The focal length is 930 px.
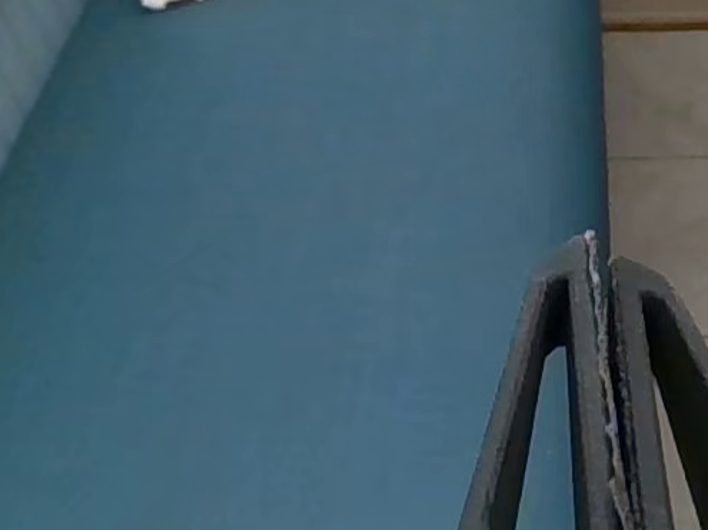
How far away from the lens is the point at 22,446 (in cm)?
65.6

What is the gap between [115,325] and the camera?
0.711 metres

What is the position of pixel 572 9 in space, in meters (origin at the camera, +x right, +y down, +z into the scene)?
(0.207, -0.242, 0.872)

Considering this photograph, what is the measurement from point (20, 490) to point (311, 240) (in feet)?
0.854

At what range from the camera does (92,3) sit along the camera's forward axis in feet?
3.272

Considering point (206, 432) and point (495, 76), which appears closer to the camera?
point (206, 432)

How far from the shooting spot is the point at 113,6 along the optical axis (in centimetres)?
98.7

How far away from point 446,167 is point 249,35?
27.4 centimetres

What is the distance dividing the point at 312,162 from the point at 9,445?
309 millimetres

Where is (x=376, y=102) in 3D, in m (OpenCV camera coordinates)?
(0.023, -0.140, 0.822)

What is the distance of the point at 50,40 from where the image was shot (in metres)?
0.944

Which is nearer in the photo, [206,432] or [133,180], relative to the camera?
[206,432]

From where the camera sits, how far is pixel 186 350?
0.680 metres

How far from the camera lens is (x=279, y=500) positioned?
588mm

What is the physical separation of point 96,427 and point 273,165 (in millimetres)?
258

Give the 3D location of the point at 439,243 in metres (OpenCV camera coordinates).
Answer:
(0.066, -0.016, 0.700)

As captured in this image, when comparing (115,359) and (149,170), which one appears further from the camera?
(149,170)

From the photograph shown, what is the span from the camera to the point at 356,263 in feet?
2.304

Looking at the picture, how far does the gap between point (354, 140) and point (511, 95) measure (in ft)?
0.458

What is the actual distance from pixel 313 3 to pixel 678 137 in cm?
72.6

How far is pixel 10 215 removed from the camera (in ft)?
2.668
